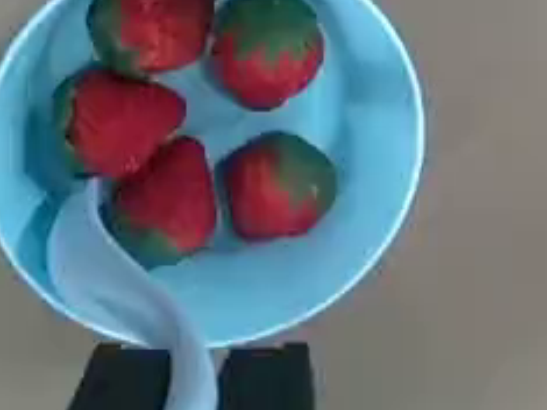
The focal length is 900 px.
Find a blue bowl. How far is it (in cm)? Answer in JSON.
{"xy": [243, 290], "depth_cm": 27.3}
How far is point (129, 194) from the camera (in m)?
0.266
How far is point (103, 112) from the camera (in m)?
0.250
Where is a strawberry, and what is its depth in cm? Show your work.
Location: (150, 15)
Opposite edges: (87, 17), (210, 17)
Apparent size = 210 - 87 = 123 px
True size ≈ 3.3 cm
Depth = focal length · true size / apparent size = 900 · 3.3 / 123 = 24.1 cm
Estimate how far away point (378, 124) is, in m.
0.265
